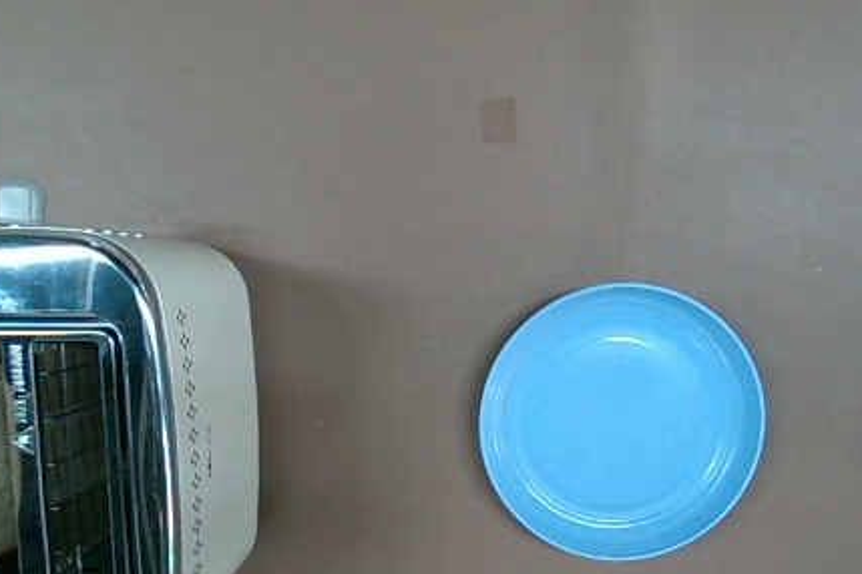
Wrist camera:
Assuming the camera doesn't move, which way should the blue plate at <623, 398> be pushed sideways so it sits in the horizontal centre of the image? left
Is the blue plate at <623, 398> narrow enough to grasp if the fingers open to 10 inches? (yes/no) yes
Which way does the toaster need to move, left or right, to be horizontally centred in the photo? right
